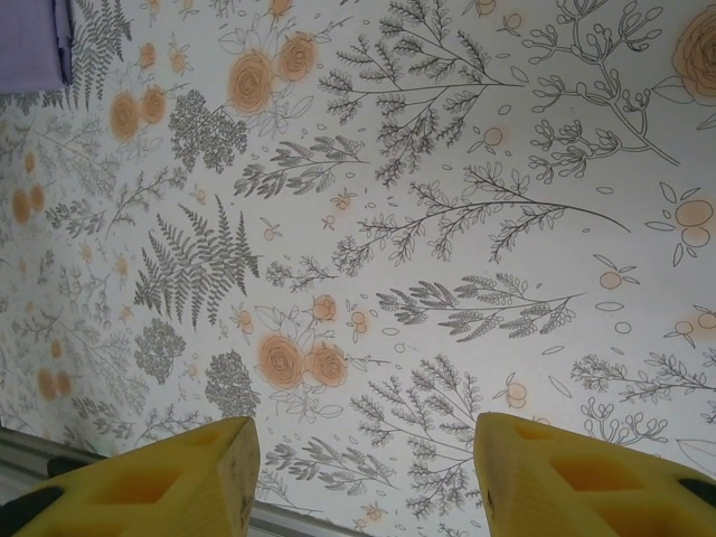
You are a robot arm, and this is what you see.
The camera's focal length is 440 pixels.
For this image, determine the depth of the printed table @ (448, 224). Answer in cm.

roughly 23.8 centimeters

